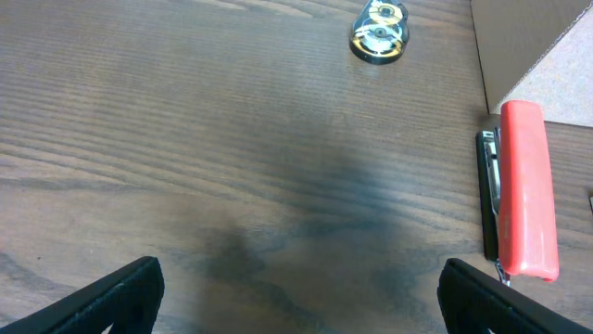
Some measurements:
To get my fingers lined up with the red stapler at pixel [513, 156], which way and how far do I move sideways? (in centimeters)
=> right: 11.9 centimetres
Please estimate how far the red stapler lies ahead of the gripper tips along its pointing axis. (in centimeters)
=> 8.0 centimetres
